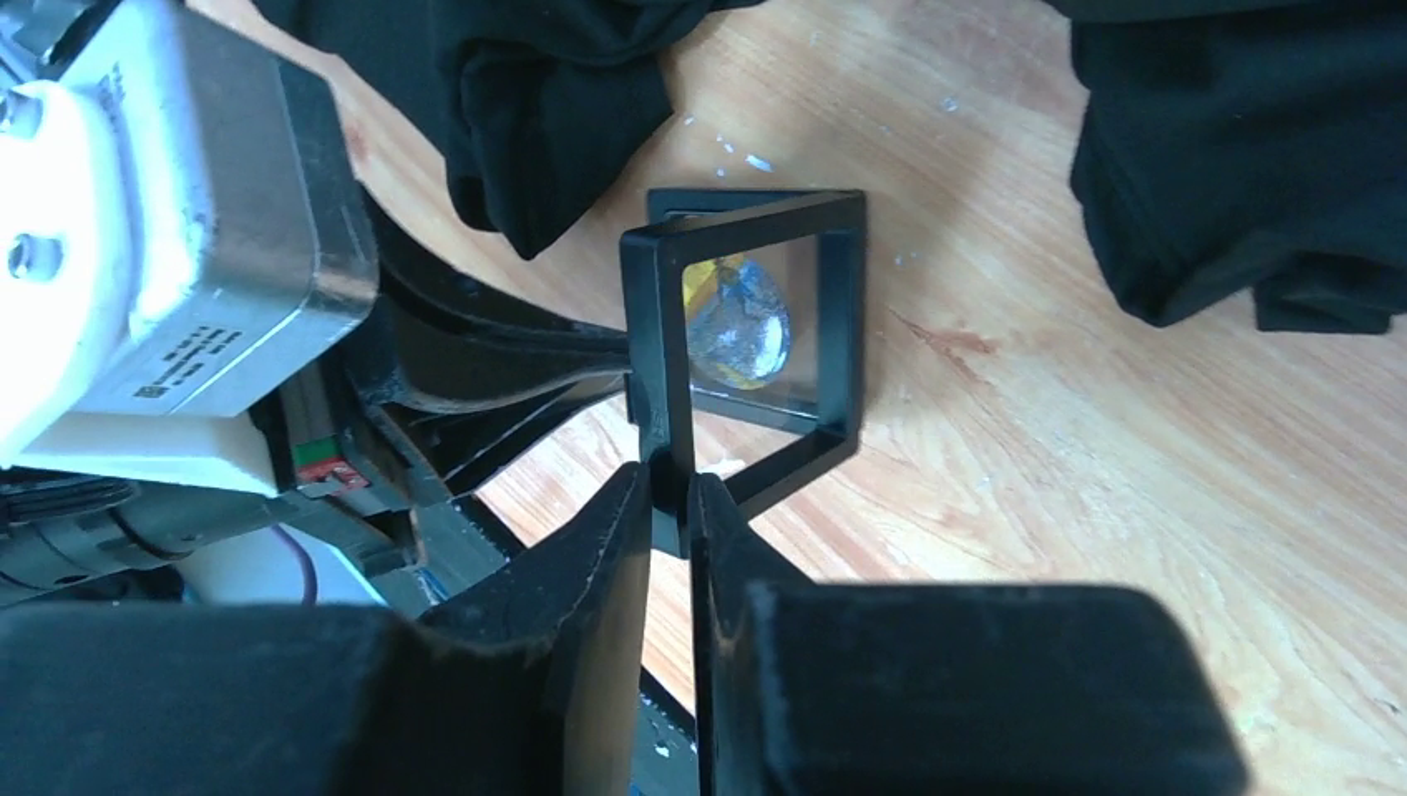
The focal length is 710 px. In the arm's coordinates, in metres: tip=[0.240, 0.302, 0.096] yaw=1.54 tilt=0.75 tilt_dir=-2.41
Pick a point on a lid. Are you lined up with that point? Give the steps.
Lid: pixel (657, 357)
Where the gripper would land if lowered vertically: (805, 386)
Error right in the picture: about -0.002 m
Error up in the picture: about 0.026 m
Picture right, in the arm's axes = (cos(yaw), sin(yaw)) = (cos(1.54), sin(1.54)) = (0.031, 1.000)
Picture up, in the arm's axes = (-sin(yaw), cos(yaw)) = (-1.000, 0.031)
Move = error right * picture right + error up * picture up = -0.002 * (0.031, 1.000) + 0.026 * (-1.000, 0.031) = (-0.026, -0.001) m
New position = tip + move = (0.240, 0.302) + (-0.026, -0.001) = (0.214, 0.301) m
Distance to move = sqrt((-0.026)^2 + (-0.001)^2) = 0.026 m
Lined up (within 0.02 m)? 0.026 >= 0.02, so no
